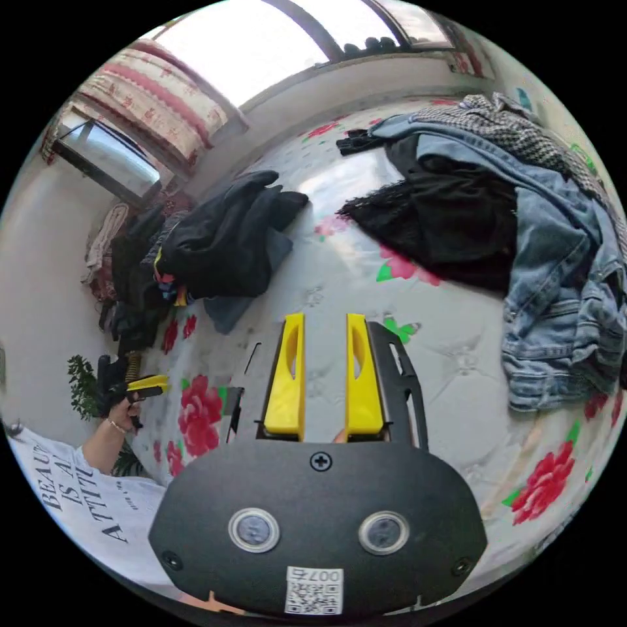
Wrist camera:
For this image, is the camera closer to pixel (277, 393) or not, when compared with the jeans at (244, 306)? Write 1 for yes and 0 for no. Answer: 1
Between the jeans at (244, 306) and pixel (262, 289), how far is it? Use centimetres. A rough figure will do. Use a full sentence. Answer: Pixel (262, 289) and the jeans at (244, 306) are 6 cm apart.
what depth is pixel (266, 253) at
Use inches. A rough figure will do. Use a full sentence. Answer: From the viewpoint of this photo, pixel (266, 253) is 15 in away.
